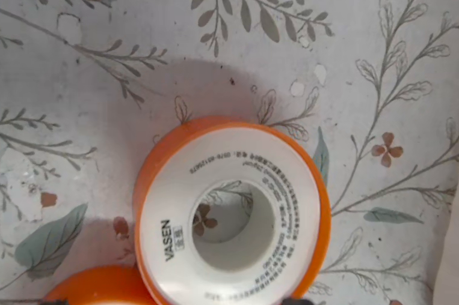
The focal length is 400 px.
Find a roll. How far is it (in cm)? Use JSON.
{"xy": [231, 200], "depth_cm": 16.5}
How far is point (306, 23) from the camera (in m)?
0.163
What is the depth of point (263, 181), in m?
0.143
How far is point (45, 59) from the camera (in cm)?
14.8
